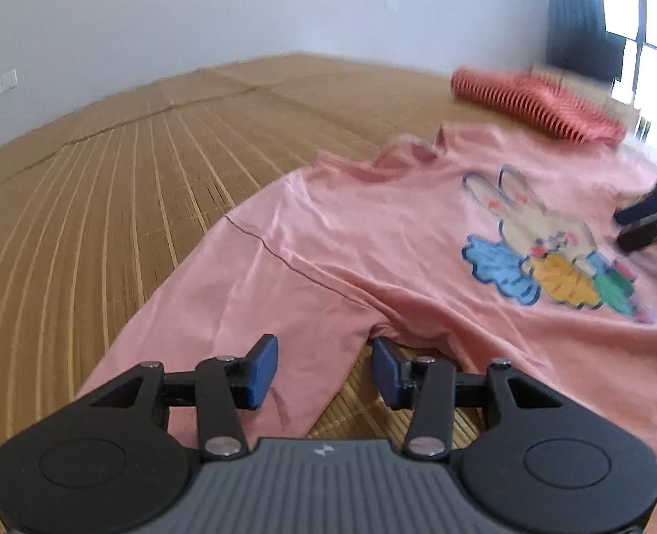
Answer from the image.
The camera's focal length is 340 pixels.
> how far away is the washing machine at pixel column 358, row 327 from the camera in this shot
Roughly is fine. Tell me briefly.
I can't spot any washing machine.
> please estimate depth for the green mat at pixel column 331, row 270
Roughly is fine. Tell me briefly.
I can't spot any green mat.
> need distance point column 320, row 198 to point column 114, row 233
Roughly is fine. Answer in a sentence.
In the real scene, point column 320, row 198 and point column 114, row 233 are separated by 17 centimeters, point to point.
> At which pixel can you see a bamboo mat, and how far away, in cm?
column 142, row 159, 38 centimeters
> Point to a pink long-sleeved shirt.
column 372, row 232
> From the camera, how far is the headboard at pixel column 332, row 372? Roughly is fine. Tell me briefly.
This photo doesn't show any headboard.
